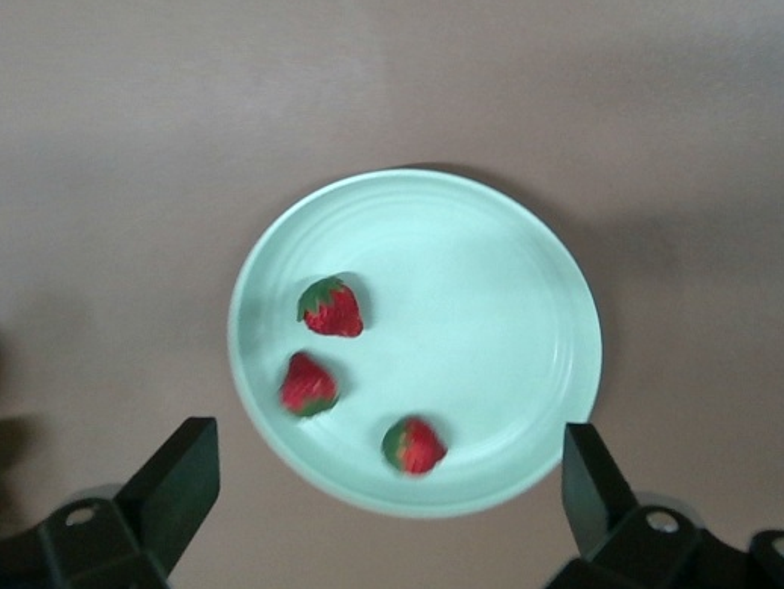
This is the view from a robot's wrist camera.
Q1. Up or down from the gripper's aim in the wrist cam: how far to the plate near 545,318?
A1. up 0.3 cm

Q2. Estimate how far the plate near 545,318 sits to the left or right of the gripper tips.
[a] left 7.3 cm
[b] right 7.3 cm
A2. [b]

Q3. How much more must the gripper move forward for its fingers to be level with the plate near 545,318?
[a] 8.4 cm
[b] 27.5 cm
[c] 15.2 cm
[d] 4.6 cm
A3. [c]

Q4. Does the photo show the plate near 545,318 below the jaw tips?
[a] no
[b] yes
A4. [a]

